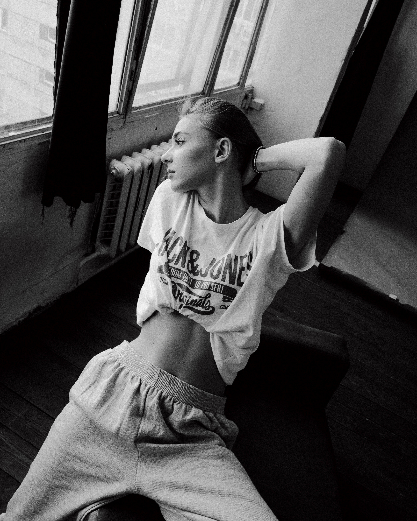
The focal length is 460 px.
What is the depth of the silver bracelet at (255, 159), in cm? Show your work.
Opposite edges: (259, 146), (257, 174)
Physical size ≈ 6.4 cm
Apparent size = √((259 − 257)² + (174 − 146)²) = 28 px
Depth = focal length × physical size / apparent size = 460 × 6.4 / 28 = 105.1 cm
